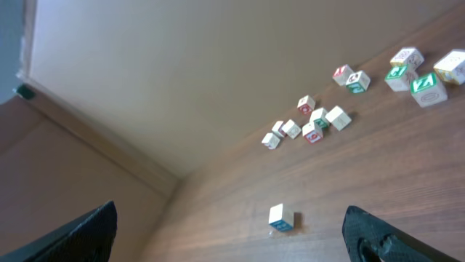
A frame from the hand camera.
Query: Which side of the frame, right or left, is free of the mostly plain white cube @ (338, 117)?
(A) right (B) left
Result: B
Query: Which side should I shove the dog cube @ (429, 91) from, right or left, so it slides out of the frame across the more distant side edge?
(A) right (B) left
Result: A
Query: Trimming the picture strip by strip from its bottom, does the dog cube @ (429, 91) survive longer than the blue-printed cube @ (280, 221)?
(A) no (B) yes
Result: B
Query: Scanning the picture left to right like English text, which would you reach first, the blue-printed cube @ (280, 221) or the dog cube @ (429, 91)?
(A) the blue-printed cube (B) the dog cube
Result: A
